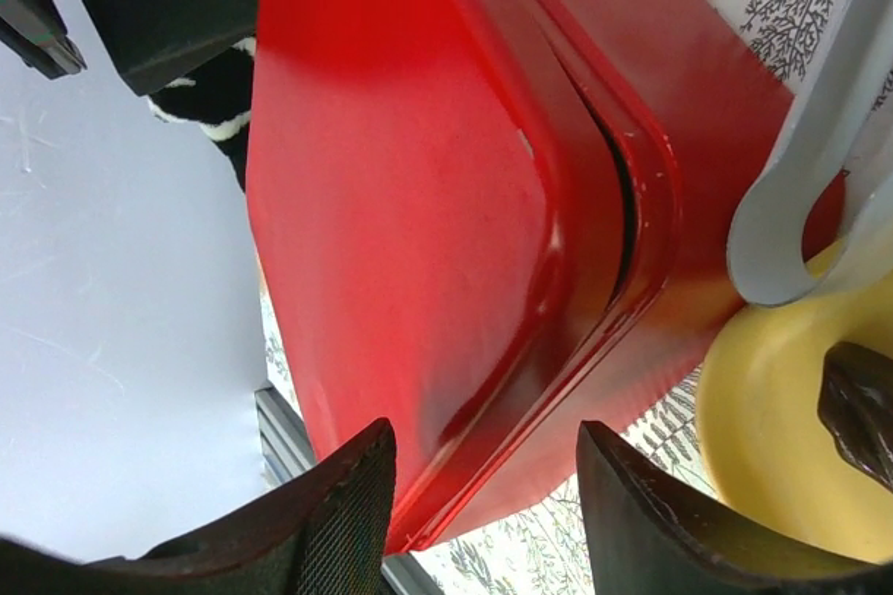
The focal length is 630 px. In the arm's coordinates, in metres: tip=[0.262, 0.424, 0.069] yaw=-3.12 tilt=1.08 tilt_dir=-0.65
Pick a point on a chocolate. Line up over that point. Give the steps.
Chocolate: pixel (879, 410)
Going straight down, the gripper lands at: (487, 435)
Offset right in the picture ≈ 0.061 m
Offset up in the picture ≈ 0.015 m
Picture right, in the arm's axes = (cos(yaw), sin(yaw)) = (cos(-3.12), sin(-3.12)) = (-1.000, -0.022)
Picture up, in the arm's axes = (-sin(yaw), cos(yaw)) = (0.022, -1.000)
Move = offset right * picture right + offset up * picture up = 0.061 * (-1.000, -0.022) + 0.015 * (0.022, -1.000) = (-0.061, -0.016) m
Target = tip + move = (0.262, 0.424) + (-0.061, -0.016) = (0.201, 0.408) m
Distance to move = sqrt((-0.061)^2 + (-0.016)^2) = 0.063 m
Lined up already (within 0.02 m)? 0.063 >= 0.02, so no
